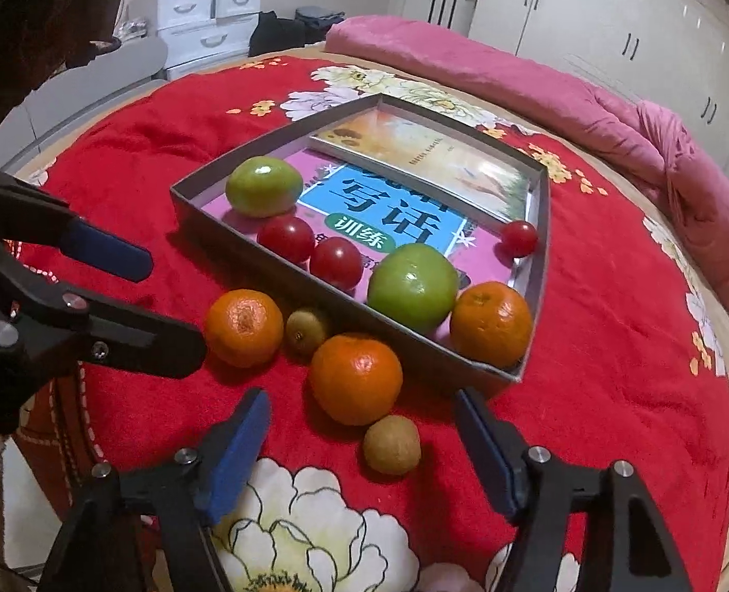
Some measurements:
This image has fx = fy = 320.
Which would the camera see as farther away: the spot at pixel (428,539) or the spot at pixel (332,254)?
It's the spot at pixel (332,254).
So how far is the spot at pixel (332,254) from the spot at pixel (286,544)?
I get 13.9 centimeters.
Please estimate how far the spot at pixel (293,308) lies from the spot at pixel (546,402).
Roughly 14.9 centimeters in a straight line.
